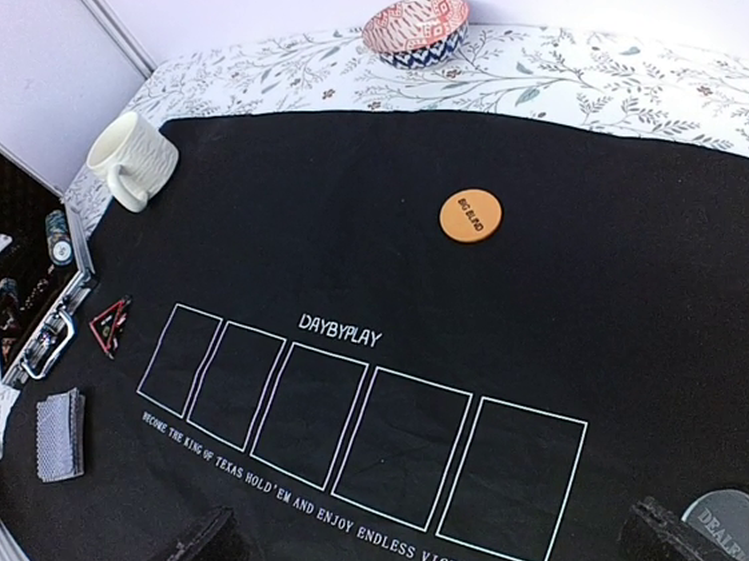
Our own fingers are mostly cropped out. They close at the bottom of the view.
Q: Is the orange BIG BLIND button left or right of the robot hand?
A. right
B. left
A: A
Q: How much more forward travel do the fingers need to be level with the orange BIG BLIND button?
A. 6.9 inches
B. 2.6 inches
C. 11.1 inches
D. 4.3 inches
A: C
